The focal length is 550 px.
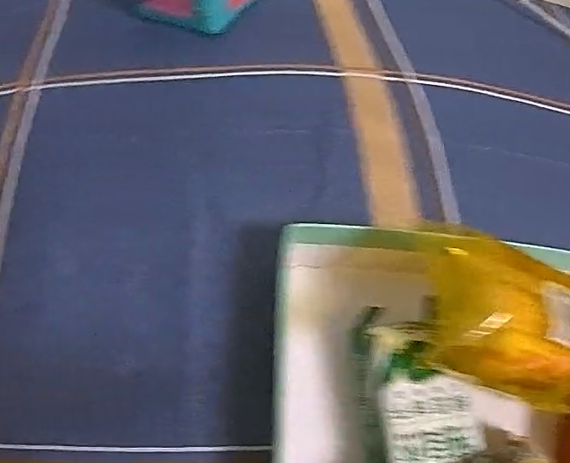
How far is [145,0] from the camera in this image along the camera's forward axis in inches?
13.40

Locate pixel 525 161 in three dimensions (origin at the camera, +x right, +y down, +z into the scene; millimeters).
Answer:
(150, -49, 314)

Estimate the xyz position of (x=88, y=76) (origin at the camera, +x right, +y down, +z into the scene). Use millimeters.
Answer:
(-116, -101, 316)

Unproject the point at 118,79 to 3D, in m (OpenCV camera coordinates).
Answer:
(-0.097, -0.097, 0.315)

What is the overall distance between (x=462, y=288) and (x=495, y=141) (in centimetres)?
17.0

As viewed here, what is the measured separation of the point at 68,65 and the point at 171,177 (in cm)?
12.4

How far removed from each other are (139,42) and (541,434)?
32.3cm

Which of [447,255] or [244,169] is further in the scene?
[244,169]

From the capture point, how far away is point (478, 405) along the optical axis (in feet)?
0.73

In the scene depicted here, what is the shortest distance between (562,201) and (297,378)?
0.663 feet

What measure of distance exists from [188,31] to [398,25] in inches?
5.94

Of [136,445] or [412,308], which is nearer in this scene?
[136,445]

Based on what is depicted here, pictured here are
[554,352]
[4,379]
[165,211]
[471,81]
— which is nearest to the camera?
[554,352]

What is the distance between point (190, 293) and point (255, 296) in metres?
0.03

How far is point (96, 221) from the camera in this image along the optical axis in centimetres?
25.4

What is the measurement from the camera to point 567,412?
0.21 m

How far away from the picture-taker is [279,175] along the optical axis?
28.1cm

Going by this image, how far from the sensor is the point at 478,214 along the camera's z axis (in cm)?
28.3

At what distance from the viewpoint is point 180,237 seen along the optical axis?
25.3cm

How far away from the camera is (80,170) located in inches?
10.69

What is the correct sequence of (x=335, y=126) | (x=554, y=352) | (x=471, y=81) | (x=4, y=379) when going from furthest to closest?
(x=471, y=81) > (x=335, y=126) > (x=4, y=379) > (x=554, y=352)

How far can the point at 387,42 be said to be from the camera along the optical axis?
363mm
